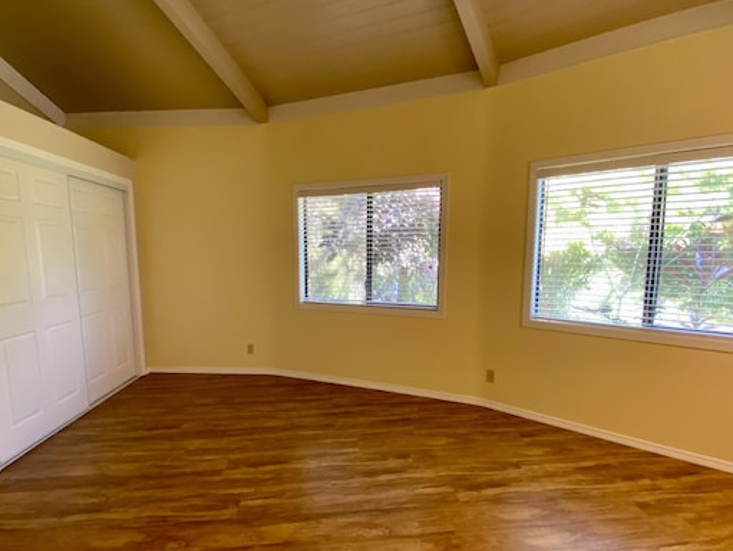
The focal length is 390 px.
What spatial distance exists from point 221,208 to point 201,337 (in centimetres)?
137

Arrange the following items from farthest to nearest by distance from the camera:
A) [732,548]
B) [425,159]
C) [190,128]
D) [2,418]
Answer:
[190,128]
[425,159]
[2,418]
[732,548]

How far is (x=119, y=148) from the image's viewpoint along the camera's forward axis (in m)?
3.96

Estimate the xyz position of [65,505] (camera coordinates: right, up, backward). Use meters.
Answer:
(-1.59, -1.22, -1.98)

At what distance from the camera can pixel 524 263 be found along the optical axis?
9.80ft

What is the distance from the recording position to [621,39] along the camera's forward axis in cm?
259

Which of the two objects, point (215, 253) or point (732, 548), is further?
point (215, 253)

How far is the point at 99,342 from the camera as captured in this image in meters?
3.37

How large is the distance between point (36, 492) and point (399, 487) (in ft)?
6.64

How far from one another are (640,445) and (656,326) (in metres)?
0.82

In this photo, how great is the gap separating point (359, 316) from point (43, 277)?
244 cm

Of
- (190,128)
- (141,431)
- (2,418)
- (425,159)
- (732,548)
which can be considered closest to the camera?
(732,548)

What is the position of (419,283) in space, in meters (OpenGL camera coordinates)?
(0.48, -0.08, -3.47)

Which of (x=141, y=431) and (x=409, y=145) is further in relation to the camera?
(x=409, y=145)

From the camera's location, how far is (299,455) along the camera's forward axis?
8.12 feet

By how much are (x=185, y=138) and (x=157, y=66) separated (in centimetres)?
65

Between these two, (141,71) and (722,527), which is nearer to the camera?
(722,527)

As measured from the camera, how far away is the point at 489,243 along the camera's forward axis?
10.3 ft

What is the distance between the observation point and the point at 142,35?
3192 millimetres

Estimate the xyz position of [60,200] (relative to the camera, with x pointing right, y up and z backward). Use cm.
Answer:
(-229, 56, -295)

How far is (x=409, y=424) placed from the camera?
294 cm

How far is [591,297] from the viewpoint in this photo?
9.09ft

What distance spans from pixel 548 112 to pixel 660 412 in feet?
7.18
